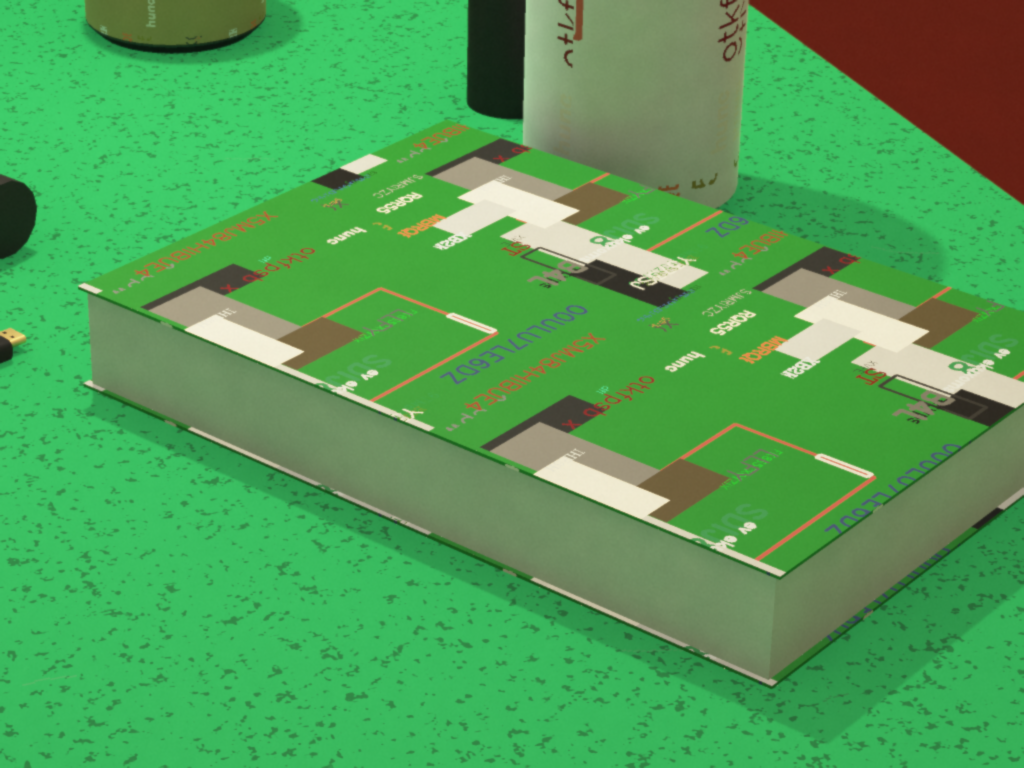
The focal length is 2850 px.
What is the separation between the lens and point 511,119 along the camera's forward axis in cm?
97.8

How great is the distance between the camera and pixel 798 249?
2.677 ft

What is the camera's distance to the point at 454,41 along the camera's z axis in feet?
3.419

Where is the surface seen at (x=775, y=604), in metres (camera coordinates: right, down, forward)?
(0.062, 0.051, 0.666)

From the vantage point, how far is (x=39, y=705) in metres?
0.662

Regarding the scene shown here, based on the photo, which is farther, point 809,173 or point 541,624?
point 809,173

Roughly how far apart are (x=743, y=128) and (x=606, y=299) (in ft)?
0.681

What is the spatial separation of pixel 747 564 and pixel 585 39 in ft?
0.828

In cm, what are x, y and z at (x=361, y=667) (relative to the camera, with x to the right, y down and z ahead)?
(-3.6, 6.7, 67.8)

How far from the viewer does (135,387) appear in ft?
2.587

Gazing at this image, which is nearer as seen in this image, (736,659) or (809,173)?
(736,659)

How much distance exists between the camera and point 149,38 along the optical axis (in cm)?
101.9

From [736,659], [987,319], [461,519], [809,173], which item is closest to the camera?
[736,659]

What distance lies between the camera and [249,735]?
25.70 inches

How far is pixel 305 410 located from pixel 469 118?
25.5 cm

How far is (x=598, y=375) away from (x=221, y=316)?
0.106 m

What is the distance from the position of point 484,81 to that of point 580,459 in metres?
0.297

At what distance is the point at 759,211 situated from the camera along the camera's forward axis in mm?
915

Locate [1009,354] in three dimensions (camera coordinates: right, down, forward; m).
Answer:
(0.133, -0.008, 0.760)

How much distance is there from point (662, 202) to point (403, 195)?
0.252ft

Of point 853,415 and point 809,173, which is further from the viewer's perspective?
point 809,173

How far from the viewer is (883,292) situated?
792mm

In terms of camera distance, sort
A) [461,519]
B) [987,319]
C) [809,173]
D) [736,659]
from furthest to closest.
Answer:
[809,173] → [987,319] → [461,519] → [736,659]
